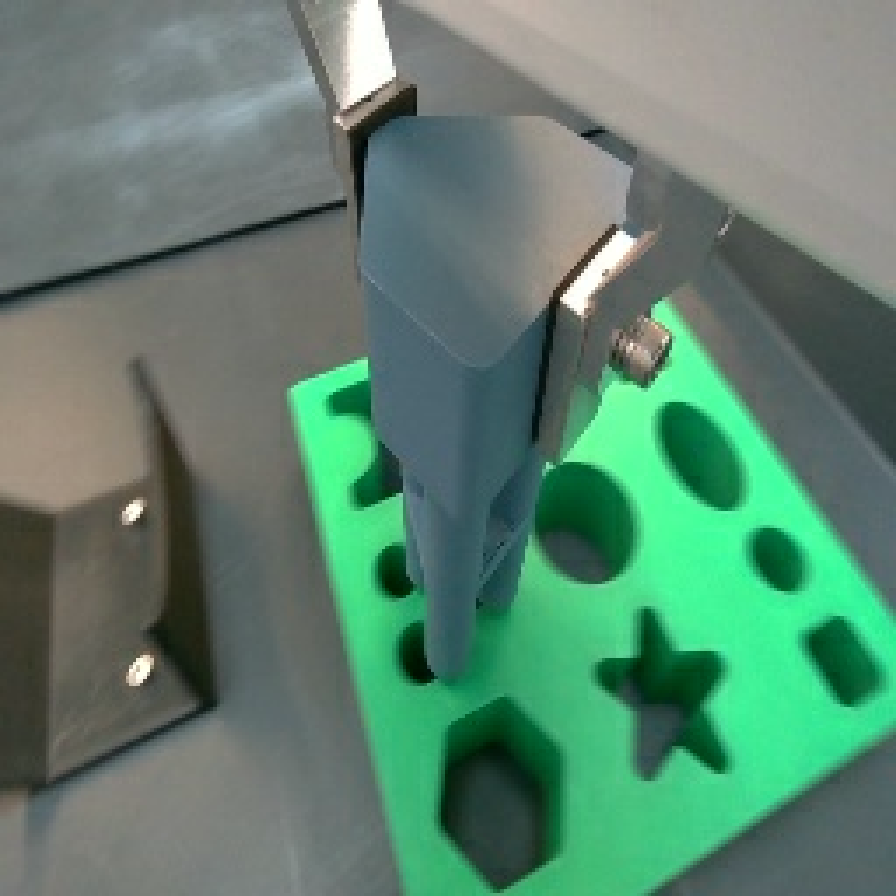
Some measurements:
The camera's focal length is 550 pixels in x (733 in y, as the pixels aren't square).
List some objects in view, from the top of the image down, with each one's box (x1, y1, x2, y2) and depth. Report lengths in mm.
- green shape sorting board: [290, 308, 896, 896], 238 mm
- black metal bracket: [0, 360, 214, 788], 293 mm

